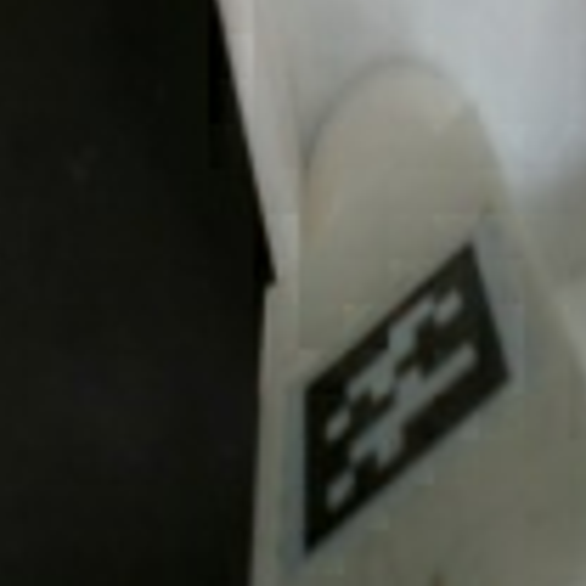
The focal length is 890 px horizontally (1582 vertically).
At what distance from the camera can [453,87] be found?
0.136 metres

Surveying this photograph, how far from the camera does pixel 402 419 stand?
82 millimetres

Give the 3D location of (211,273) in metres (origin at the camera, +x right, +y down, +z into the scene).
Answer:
(-0.013, -0.002, 0.146)

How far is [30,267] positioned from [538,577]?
10.6 centimetres

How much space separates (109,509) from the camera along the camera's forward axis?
0.513 feet

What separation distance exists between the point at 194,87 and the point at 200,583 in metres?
0.051

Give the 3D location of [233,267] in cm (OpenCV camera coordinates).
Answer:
(-1.0, -0.2, 14.6)

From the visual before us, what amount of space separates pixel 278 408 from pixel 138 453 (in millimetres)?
62

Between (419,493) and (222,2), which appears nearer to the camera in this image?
(419,493)

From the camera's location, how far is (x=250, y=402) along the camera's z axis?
0.152 meters

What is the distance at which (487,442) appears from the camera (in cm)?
7.2

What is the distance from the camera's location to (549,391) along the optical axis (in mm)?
71

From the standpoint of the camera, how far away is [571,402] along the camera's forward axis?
6.9 centimetres

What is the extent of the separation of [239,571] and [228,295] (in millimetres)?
30

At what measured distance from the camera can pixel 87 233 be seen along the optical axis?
145 millimetres

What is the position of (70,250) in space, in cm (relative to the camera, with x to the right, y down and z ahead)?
(-3.6, -0.4, 14.6)

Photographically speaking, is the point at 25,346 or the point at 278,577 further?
the point at 25,346

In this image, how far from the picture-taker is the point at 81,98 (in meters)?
0.140

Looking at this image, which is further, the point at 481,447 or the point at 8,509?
the point at 8,509

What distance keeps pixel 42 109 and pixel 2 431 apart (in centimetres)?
3.3

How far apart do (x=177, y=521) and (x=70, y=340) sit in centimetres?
2.6

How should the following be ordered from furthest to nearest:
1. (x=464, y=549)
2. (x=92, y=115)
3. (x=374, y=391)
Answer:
(x=92, y=115), (x=374, y=391), (x=464, y=549)

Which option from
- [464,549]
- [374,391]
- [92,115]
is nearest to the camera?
[464,549]
